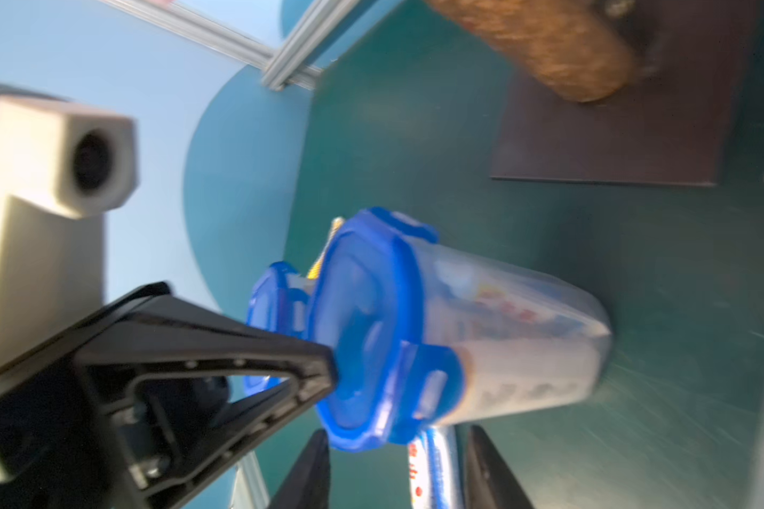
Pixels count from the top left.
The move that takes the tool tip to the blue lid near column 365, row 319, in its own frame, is 10 millimeters left, 4 millimeters up and 50 millimeters forward.
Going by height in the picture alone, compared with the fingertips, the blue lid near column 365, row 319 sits higher.
